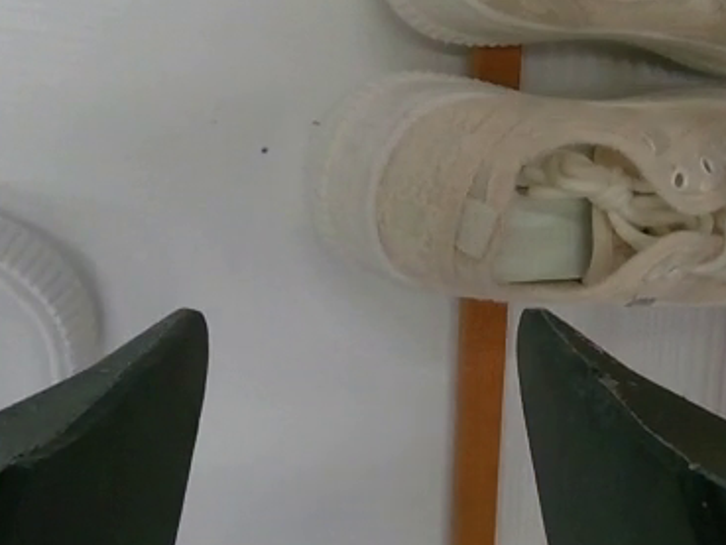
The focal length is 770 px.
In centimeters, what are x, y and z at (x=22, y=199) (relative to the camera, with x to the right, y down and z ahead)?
(-12.5, -2.7, 28.5)

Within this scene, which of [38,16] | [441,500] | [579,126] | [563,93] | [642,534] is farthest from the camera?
[441,500]

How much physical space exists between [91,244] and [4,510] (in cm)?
24.2

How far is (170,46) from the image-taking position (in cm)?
28.6

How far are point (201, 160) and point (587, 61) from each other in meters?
0.172

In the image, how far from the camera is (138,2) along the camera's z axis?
0.278 metres

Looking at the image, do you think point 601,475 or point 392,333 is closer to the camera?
point 601,475

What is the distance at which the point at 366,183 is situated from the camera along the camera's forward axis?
0.831 ft

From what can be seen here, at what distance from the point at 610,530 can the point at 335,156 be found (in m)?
0.193

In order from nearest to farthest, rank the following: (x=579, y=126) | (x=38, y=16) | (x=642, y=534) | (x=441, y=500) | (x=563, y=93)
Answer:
(x=642, y=534)
(x=579, y=126)
(x=38, y=16)
(x=563, y=93)
(x=441, y=500)

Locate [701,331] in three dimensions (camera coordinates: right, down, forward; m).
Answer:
(0.176, 0.030, 0.398)

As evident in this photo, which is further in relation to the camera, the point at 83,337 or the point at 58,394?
the point at 83,337

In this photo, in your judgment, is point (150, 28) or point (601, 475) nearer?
point (601, 475)

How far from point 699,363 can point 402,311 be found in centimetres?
17.2

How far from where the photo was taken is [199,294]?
1.034 feet

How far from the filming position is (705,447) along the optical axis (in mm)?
81

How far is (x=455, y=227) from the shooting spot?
9.00 inches

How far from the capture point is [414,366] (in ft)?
1.165

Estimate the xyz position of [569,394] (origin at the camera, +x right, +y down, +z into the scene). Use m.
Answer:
(0.029, 0.017, 0.110)

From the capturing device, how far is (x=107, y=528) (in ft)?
0.308

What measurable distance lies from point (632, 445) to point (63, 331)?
22.5 cm

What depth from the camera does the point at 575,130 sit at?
0.239 m

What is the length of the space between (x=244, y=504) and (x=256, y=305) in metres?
0.091
